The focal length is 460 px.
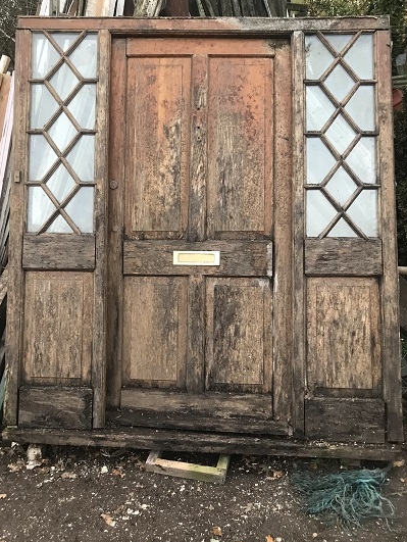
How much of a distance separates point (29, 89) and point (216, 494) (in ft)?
9.98

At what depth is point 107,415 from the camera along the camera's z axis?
10.8ft

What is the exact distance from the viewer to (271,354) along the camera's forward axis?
332 cm

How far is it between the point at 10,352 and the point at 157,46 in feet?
8.03

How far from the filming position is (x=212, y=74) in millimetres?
3367

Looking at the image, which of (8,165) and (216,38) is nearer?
(216,38)

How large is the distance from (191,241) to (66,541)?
198 cm

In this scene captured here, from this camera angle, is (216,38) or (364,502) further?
(216,38)

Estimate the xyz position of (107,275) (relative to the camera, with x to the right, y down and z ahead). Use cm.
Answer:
(-70, 3, 333)

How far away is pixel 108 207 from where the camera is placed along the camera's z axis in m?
3.34

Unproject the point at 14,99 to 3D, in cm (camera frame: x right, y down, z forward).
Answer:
(-137, -125, 331)

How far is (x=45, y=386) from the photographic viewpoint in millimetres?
3238

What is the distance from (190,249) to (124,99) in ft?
3.95

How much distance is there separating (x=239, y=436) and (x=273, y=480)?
0.35 meters

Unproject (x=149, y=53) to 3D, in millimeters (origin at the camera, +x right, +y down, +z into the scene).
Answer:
(-396, -1585, 3356)

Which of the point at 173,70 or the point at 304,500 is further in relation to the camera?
the point at 173,70

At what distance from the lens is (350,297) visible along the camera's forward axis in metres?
3.20

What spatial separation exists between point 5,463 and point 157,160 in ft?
7.81

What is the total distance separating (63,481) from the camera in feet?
9.80

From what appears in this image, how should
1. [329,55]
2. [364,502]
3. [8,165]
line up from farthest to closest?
[8,165], [329,55], [364,502]

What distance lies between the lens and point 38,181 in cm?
329

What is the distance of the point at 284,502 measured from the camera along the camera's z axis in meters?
2.82

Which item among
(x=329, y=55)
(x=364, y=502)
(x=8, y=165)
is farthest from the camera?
(x=8, y=165)
